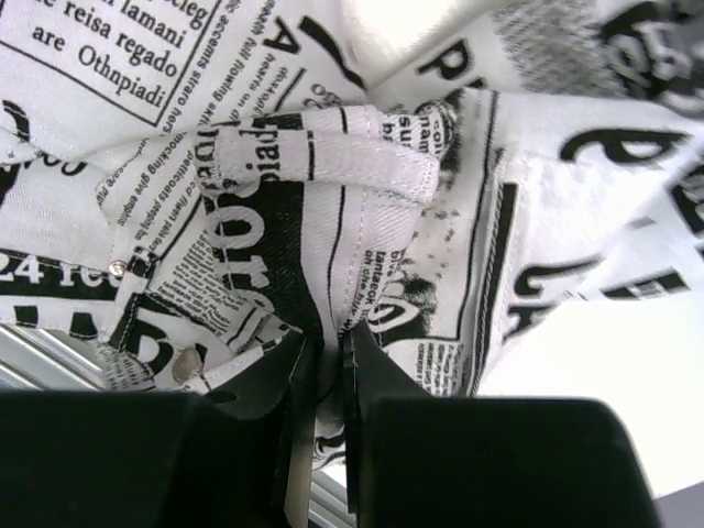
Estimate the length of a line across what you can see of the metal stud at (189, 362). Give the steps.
True size ≈ 1.9 cm
Edges: (171, 374), (200, 356)
Size in the image = √((200 − 171)² + (374 − 356)²) = 34 px
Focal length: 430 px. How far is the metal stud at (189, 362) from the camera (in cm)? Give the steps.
Depth = focal length × true size ÷ size in the image = 430 × 1.9 ÷ 34 = 24.0 cm
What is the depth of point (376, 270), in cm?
14.4
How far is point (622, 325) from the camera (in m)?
0.26
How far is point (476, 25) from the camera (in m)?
0.16
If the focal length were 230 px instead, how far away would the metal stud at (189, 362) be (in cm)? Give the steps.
Depth = focal length × true size ÷ size in the image = 230 × 1.9 ÷ 34 = 12.9 cm
